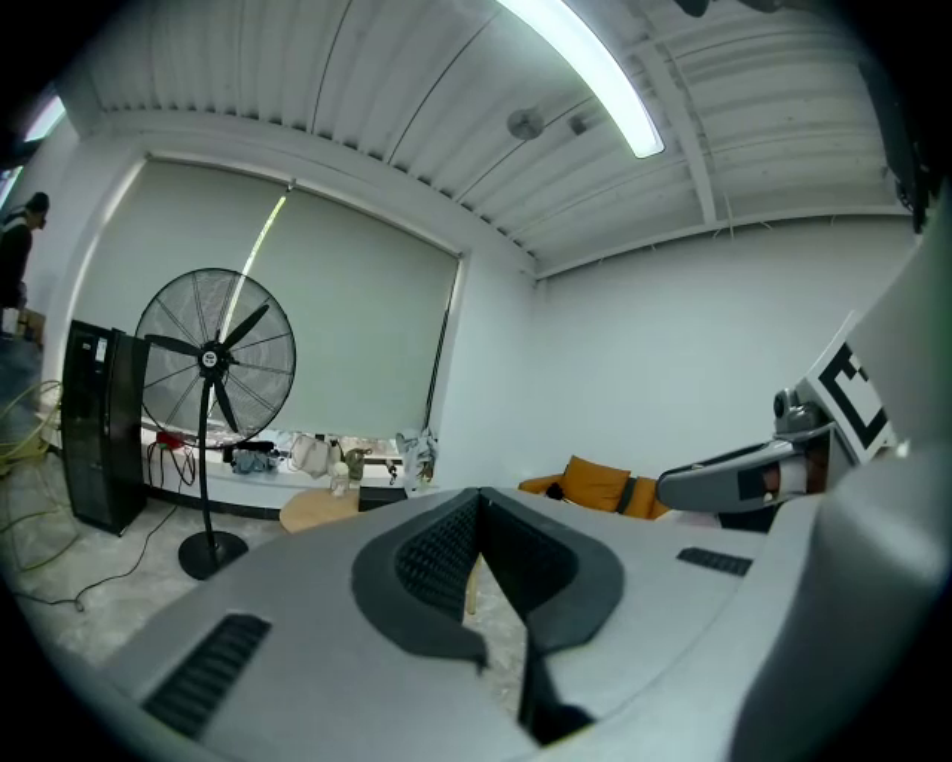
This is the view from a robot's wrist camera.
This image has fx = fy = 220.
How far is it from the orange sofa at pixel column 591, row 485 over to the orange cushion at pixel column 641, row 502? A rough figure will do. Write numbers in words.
forty centimetres

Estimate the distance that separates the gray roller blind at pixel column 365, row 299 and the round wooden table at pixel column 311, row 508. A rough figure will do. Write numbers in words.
one hundred fifty-three centimetres

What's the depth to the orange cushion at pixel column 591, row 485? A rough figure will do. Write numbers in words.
one hundred fifty-five centimetres

